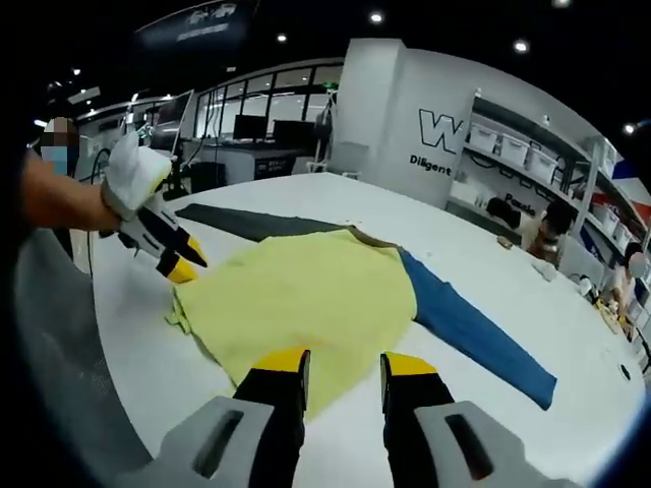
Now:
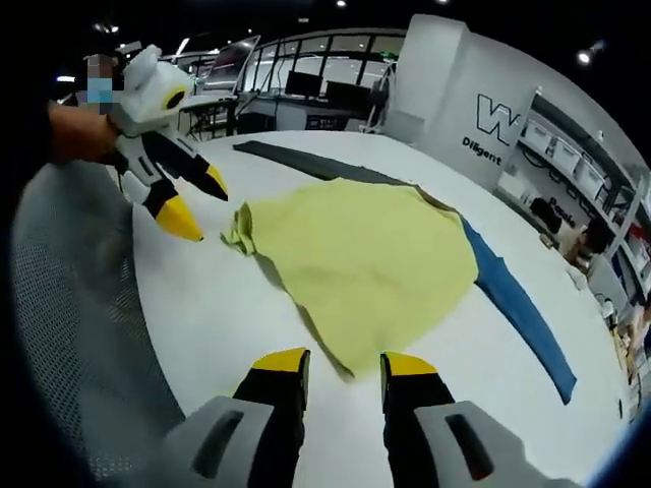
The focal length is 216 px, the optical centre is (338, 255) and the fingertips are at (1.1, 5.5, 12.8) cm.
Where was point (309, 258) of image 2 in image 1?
[237, 333]
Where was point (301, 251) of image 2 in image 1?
[233, 326]
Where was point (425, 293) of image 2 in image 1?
[357, 345]
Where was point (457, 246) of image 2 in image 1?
[394, 284]
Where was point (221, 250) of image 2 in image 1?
[164, 332]
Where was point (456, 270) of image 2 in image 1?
[392, 312]
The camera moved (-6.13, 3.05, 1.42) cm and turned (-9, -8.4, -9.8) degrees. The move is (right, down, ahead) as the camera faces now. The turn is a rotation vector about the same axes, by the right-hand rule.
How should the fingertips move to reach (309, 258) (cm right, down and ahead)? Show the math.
Match in image 1: (237, 333)
Lens distortion: too large to triangulate
Depth by eye ≈ 21.9 cm
Right of the camera = (x − centre x) × depth ÷ focal length = (309 − 338) × 21.9 ÷ 216 = -2.9 cm
Down from the camera = (y − centre y) × depth ÷ focal length = (258 − 255) × 21.9 ÷ 216 = 0.3 cm
From the fingertips = (right, down, depth) − fingertips = (-2.9, 0.3, 21.9) − (1.1, 5.5, 12.8) = (-4.0, -5.2, 9.1) cm
Would the fingertips close on that exact spot? no
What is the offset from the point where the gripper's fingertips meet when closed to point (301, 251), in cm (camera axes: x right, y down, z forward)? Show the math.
Match in image 1: (233, 326)
Lens distortion: too large to triangulate
Depth by eye ≈ 22.1 cm
Right of the camera = (x − centre x) × depth ÷ focal length = (301 − 338) × 22.1 ÷ 216 = -3.8 cm
Down from the camera = (y − centre y) × depth ÷ focal length = (251 − 255) × 22.1 ÷ 216 = -0.4 cm
From the fingertips = (right, down, depth) − fingertips = (-3.8, -0.4, 22.1) − (1.1, 5.5, 12.8) = (-4.9, -5.9, 9.3) cm
Would the fingertips close on that exact spot? no
